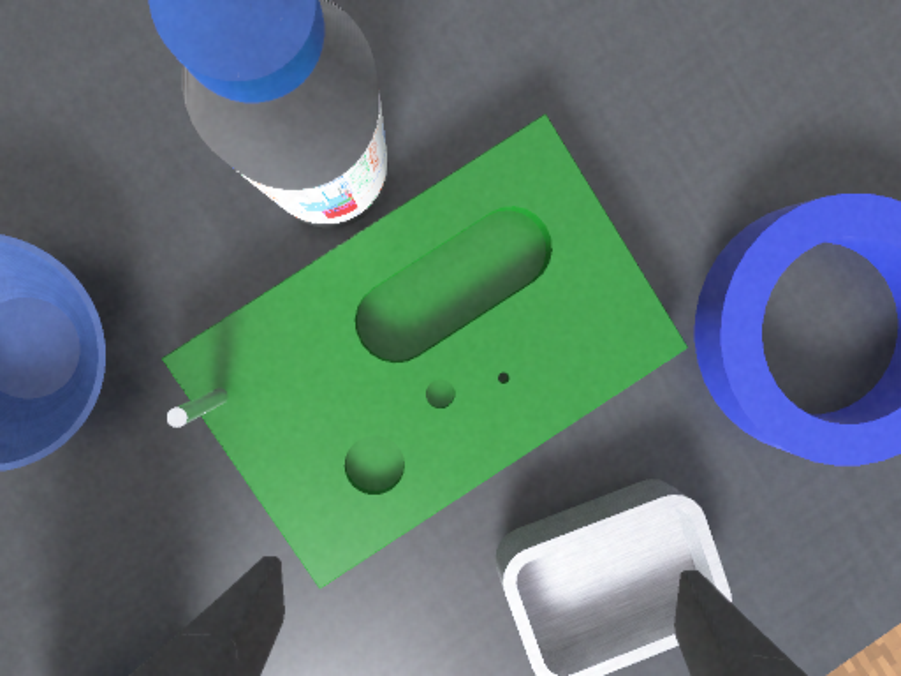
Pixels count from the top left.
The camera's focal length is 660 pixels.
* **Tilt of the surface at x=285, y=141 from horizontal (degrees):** 69°
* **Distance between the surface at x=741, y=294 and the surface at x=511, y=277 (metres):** 0.091 m
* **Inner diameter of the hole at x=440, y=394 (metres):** 0.012 m
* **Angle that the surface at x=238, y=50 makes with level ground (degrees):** 0°
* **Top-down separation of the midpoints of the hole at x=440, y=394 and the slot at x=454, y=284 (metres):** 0.043 m
